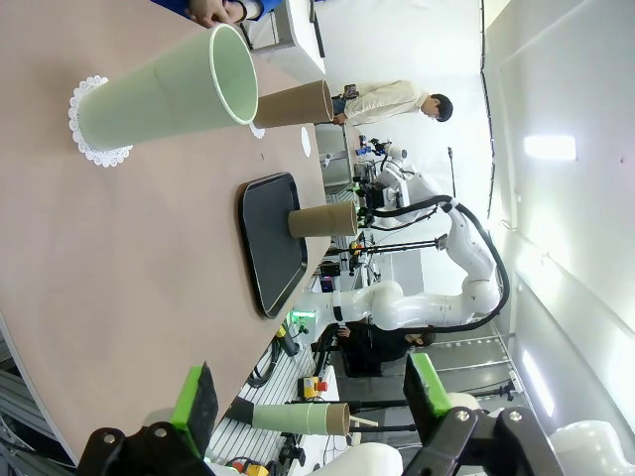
Q1. camera to the point at (95, 274) distance pls
In feet, please. Tell me briefly.
A1. Estimated at 1.0 feet.

Q2. Tell me which of the point at (561, 237) and the point at (516, 241) sits nearer to the lens. Answer in a sentence.
A2. The point at (561, 237) is closest.

Q3. How long would a straight line from the point at (596, 116) to the mint cup at (168, 94) be in feet? Answer in a sentence.
A3. It comes to 8.8 feet.

